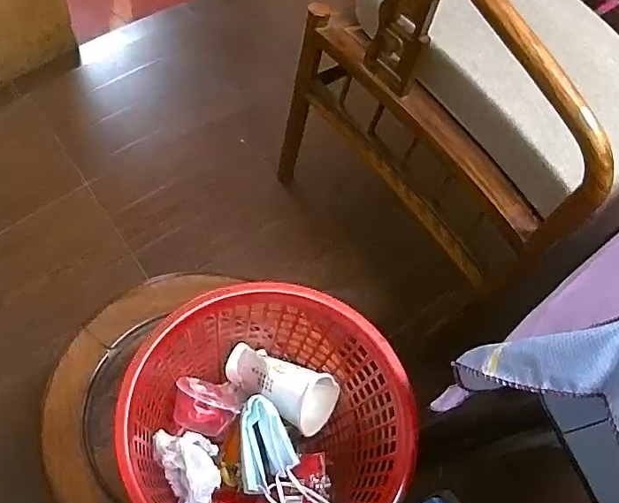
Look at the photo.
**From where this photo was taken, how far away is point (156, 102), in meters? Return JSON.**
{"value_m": 1.214}

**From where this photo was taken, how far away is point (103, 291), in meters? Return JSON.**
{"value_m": 0.946}

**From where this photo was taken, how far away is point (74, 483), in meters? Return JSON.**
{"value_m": 0.449}

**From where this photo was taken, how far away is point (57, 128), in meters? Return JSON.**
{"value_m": 1.138}

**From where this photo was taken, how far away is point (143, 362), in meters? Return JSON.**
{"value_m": 0.345}

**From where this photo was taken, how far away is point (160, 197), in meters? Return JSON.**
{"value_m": 1.067}

